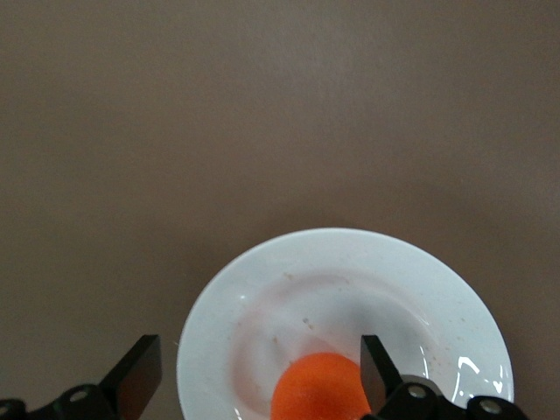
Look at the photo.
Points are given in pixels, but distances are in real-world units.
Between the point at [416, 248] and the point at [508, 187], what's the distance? 81 mm
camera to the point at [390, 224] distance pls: 240 mm
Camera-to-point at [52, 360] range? 293 mm
